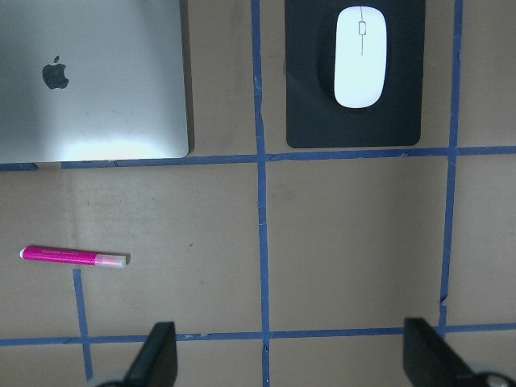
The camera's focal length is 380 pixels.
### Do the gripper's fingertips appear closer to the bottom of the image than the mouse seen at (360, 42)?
yes

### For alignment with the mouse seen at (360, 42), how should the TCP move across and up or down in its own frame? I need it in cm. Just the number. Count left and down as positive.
[-10.1, -19.8]

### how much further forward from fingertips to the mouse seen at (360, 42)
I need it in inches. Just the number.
11.3

